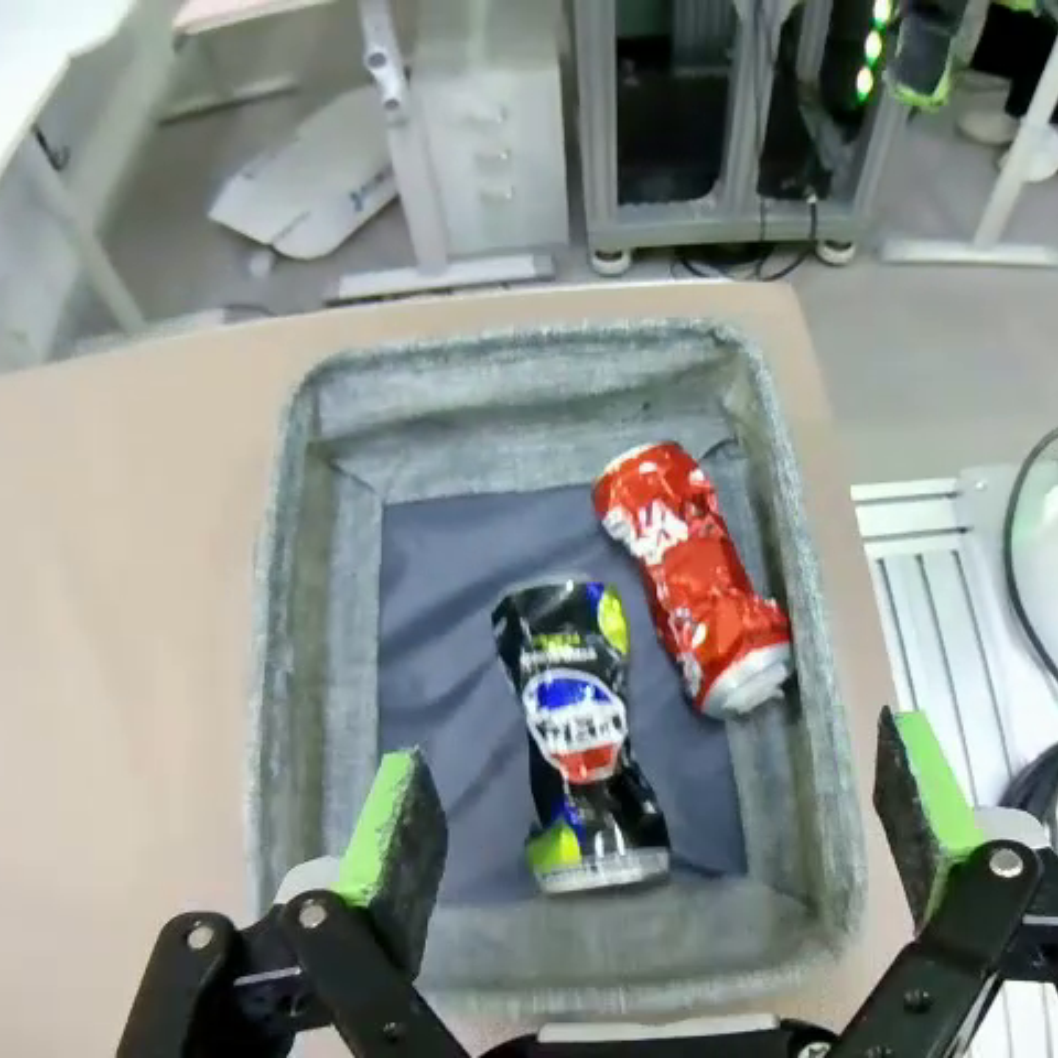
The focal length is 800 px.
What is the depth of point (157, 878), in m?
0.323
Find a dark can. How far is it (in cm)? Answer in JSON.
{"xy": [574, 739], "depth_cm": 30.4}
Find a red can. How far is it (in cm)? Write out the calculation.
Pixel: (688, 578)
Edges: (633, 451), (762, 702)
Apparent size = sqrt((762 - 633)**2 + (702 - 451)**2) = 282 px
Physical size ~ 12.9 cm
Distance from the camera = focal length * physical size / apparent size = 800 * 12.9 / 282 = 36.6 cm
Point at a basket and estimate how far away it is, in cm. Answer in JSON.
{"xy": [316, 574], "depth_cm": 36.2}
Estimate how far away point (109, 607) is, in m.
0.383
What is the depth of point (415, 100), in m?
1.213
